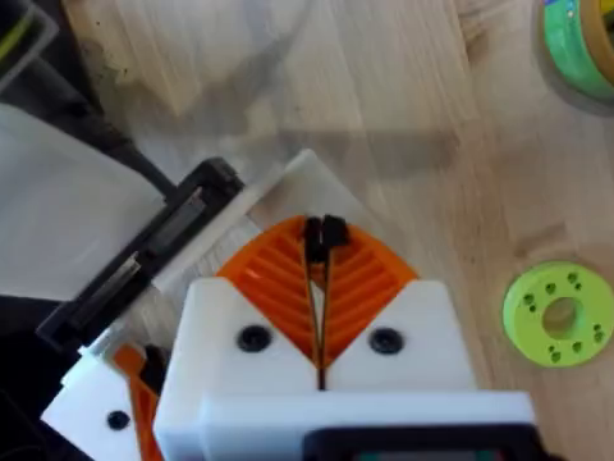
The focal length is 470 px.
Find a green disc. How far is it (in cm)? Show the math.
Location: (558, 301)
Opposite edges: (559, 261), (559, 366)
Apparent span = 366 - 261 = 105 px
Real span ≈ 8.7 cm
Distance = focal length · real span / apparent span = 470 · 8.7 / 105 = 38.9 cm
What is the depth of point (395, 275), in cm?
16.0
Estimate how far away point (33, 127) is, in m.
0.133
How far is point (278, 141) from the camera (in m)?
0.380
